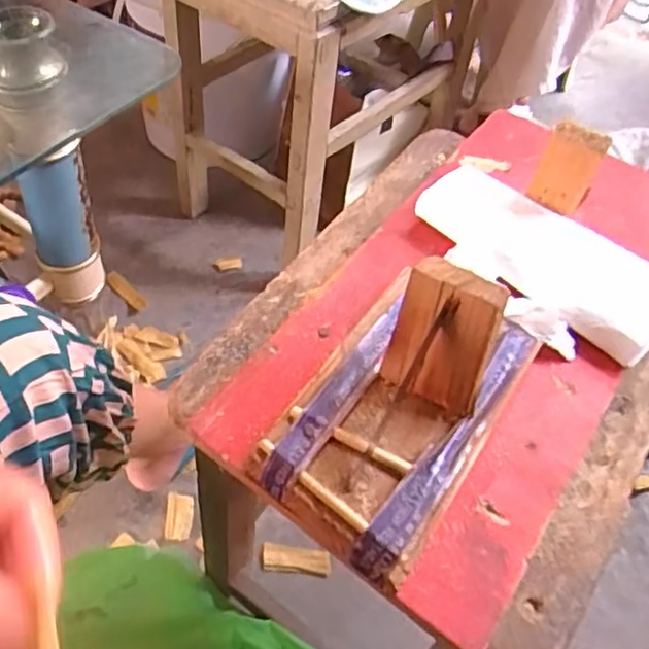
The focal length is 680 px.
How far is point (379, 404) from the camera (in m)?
0.287
